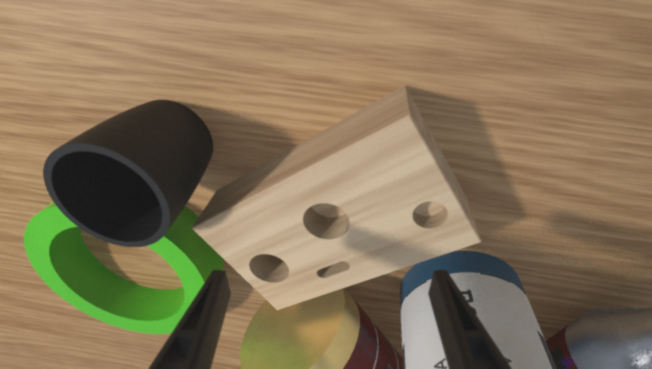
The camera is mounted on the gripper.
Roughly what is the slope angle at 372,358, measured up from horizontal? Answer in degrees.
74
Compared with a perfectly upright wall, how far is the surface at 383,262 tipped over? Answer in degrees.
90
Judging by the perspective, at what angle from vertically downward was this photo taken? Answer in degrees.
35
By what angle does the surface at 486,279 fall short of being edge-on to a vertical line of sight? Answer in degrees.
0
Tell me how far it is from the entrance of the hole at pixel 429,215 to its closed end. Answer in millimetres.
8
